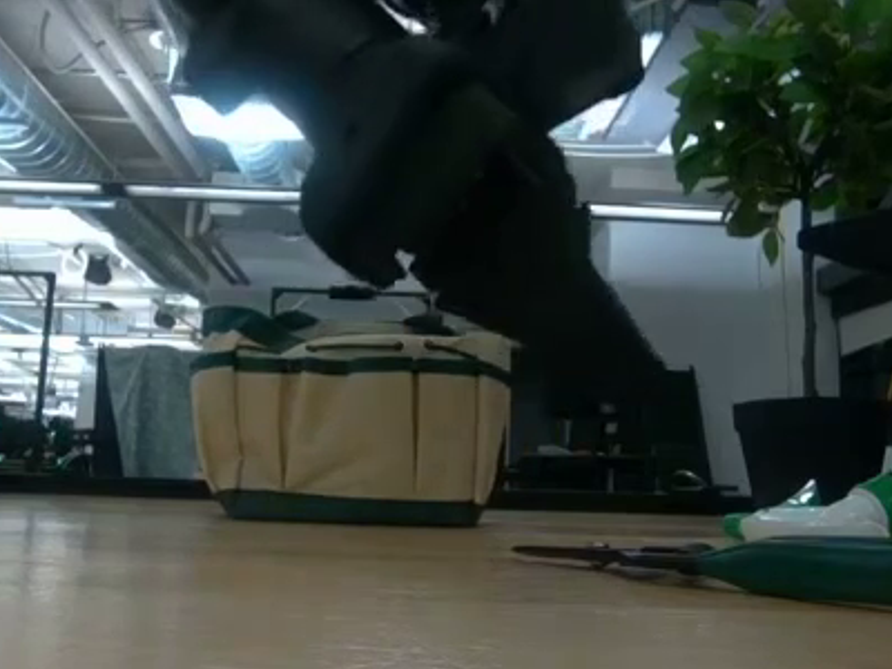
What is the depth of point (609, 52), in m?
0.243
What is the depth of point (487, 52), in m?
0.244
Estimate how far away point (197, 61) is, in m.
0.281
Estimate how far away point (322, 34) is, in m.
0.261
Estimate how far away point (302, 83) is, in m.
0.267
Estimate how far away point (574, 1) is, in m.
0.234
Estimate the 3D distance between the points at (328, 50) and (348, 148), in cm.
3.4
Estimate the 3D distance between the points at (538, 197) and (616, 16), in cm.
6.8
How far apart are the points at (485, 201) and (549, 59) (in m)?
0.058
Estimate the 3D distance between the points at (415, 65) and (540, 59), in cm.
4.5
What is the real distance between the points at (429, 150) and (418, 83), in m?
0.018
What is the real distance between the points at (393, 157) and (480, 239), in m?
0.046
